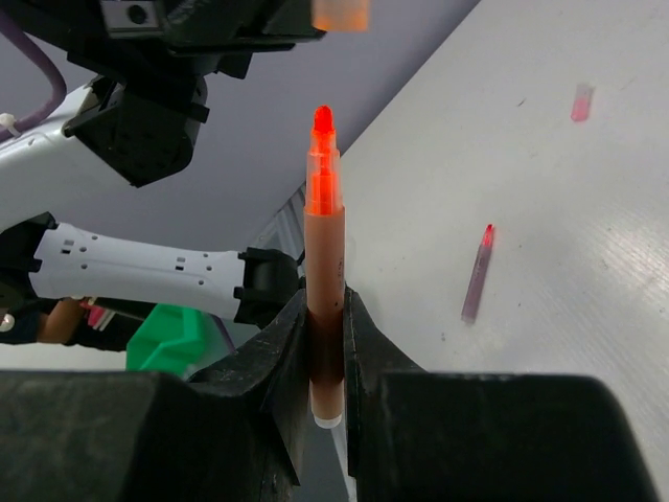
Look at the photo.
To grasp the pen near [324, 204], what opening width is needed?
0.010 m
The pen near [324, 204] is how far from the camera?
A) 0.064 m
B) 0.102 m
B)
